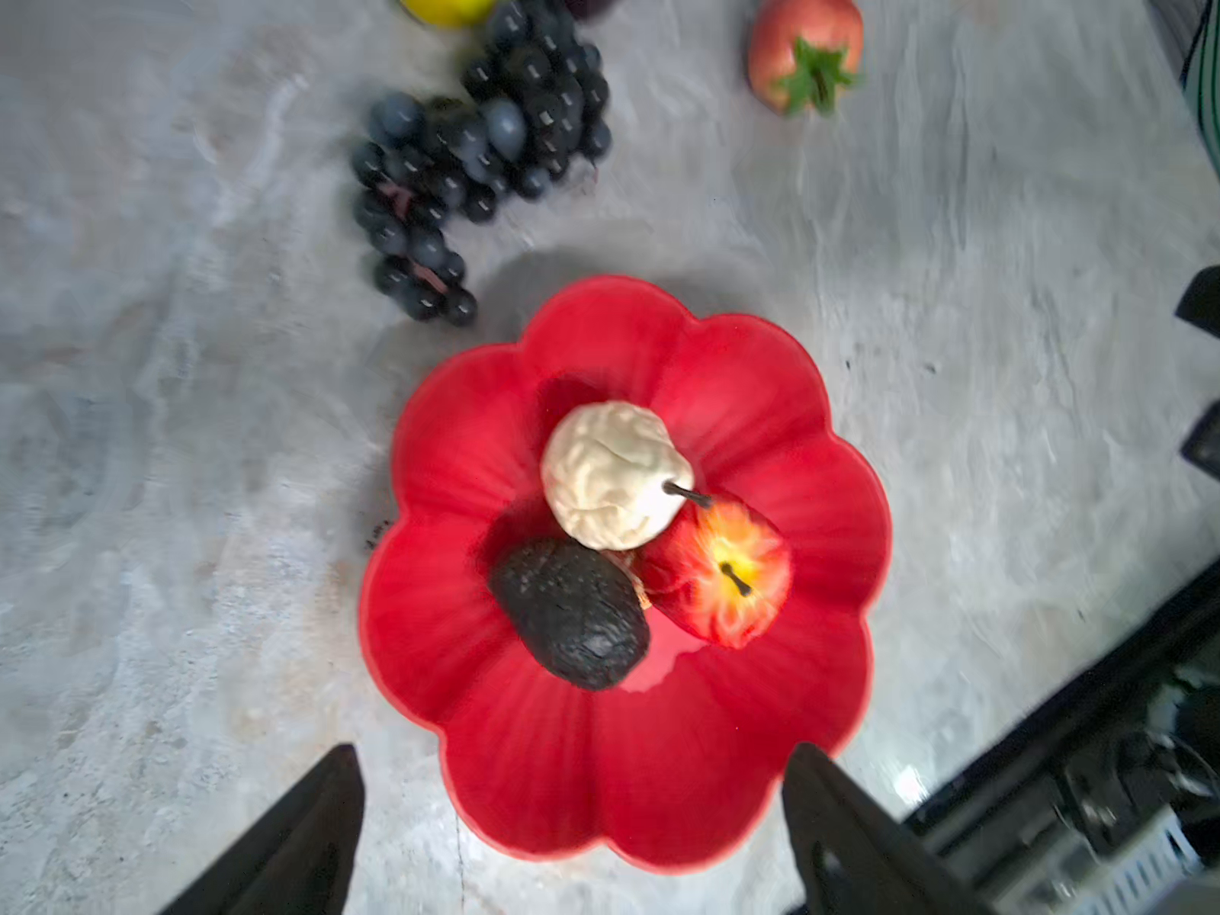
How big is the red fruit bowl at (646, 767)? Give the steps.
True size ≈ 23.5 cm
Edge pixels: (383, 540), (865, 611)
Apparent size = √((865 − 383)² + (611 − 540)²) = 487 px
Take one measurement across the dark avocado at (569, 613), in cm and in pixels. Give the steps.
True size ≈ 5.5 cm
Edge pixels: (525, 644), (627, 575)
Apparent size = √((627 − 525)² + (644 − 575)²) = 123 px
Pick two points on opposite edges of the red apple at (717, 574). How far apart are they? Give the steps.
True size ≈ 6.1 cm
Edge pixels: (672, 620), (769, 523)
Apparent size = √((769 − 672)² + (620 − 523)²) = 137 px
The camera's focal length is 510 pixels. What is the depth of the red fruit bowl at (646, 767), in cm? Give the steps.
Distance from the camera = focal length × true size / apparent size = 510 × 23.5 / 487 = 24.6 cm
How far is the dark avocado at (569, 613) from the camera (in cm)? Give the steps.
Distance from the camera = focal length × true size / apparent size = 510 × 5.5 / 123 = 22.8 cm
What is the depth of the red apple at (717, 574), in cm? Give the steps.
Distance from the camera = focal length × true size / apparent size = 510 × 6.1 / 137 = 22.7 cm
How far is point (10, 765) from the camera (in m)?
0.23
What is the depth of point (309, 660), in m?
0.26
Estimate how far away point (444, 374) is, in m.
0.22
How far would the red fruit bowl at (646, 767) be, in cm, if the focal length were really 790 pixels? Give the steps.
Distance from the camera = focal length × true size / apparent size = 790 × 23.5 / 487 = 38.1 cm
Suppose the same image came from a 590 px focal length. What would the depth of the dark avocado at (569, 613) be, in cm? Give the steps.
Distance from the camera = focal length × true size / apparent size = 590 × 5.5 / 123 = 26.4 cm
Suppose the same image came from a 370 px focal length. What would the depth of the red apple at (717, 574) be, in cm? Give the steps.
Distance from the camera = focal length × true size / apparent size = 370 × 6.1 / 137 = 16.5 cm
